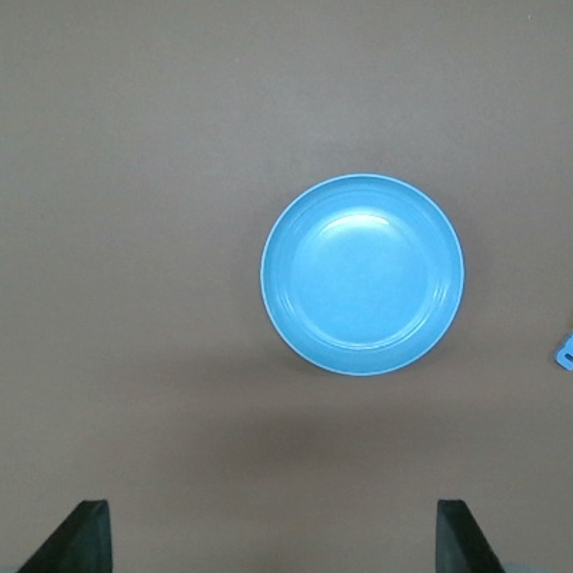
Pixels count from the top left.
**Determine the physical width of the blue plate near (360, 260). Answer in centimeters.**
19.6

